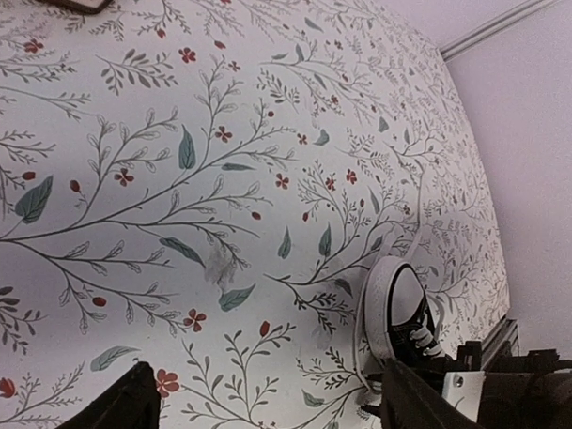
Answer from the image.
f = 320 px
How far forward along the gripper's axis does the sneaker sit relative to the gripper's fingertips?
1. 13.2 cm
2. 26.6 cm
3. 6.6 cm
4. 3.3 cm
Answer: 1.
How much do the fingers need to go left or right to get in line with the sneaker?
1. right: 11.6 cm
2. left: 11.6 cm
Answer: 1.
